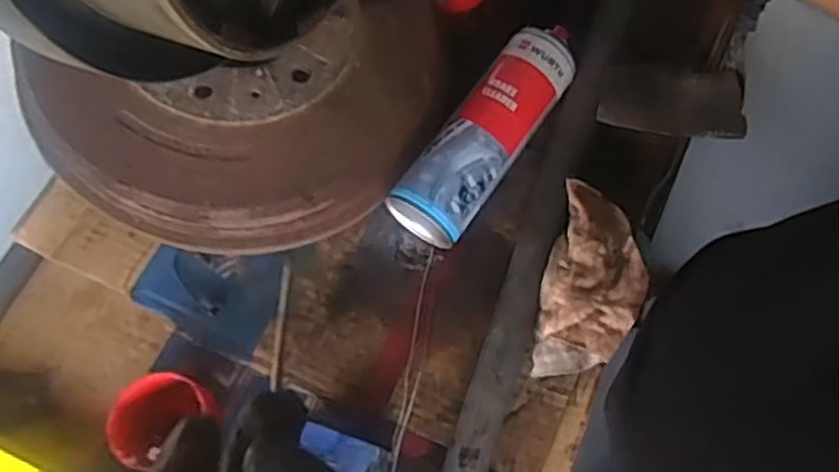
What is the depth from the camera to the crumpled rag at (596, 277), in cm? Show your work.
Opposite edges: (583, 181), (534, 378)
Actual span parallel to the image plane: about 15.5 cm
Span in the image = sqrt((583 - 534)^2 + (378 - 181)^2) = 203 px
Focal length: about 750 px
Depth = focal length * actual span / span in the image = 750 * 15.5 / 203 = 57.3 cm
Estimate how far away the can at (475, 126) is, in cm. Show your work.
Opposite edges: (561, 26), (412, 233)
Actual span parallel to the image plane: about 21.3 cm
Span in the image = sqrt((561 - 412)^2 + (233 - 26)^2) = 255 px
Depth = focal length * actual span / span in the image = 750 * 21.3 / 255 = 62.6 cm
